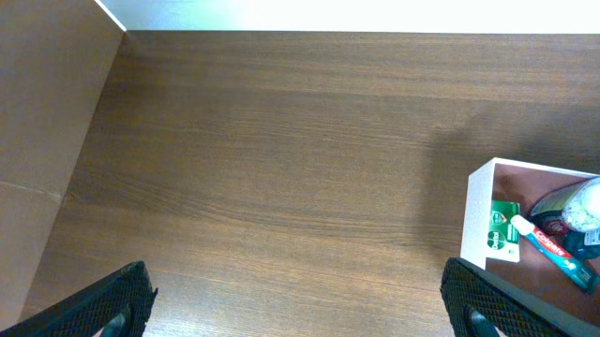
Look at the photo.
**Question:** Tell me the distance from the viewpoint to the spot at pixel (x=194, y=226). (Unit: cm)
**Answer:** 55.5 cm

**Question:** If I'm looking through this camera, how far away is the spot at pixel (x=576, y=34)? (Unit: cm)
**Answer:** 55.9 cm

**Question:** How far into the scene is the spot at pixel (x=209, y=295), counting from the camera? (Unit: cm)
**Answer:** 51.3 cm

